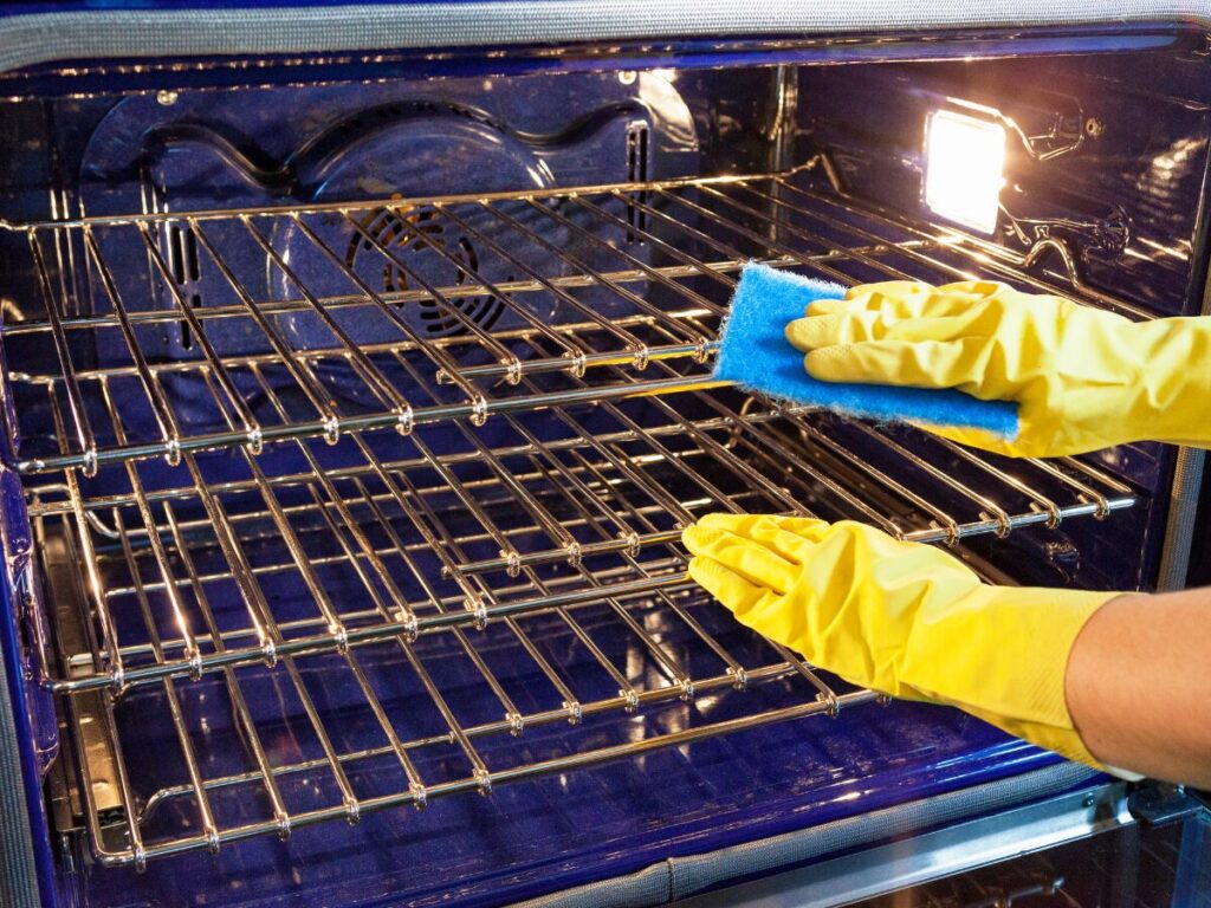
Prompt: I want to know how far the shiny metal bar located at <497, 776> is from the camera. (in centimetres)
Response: 114.4 centimetres

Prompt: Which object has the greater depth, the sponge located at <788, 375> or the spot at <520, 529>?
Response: The spot at <520, 529>

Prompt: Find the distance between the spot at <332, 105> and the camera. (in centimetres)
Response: 136.8 centimetres

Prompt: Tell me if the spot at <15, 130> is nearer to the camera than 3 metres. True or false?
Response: True

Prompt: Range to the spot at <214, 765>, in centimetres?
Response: 122.8 centimetres

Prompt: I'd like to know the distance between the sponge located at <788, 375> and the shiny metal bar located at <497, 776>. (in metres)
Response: 0.277 metres

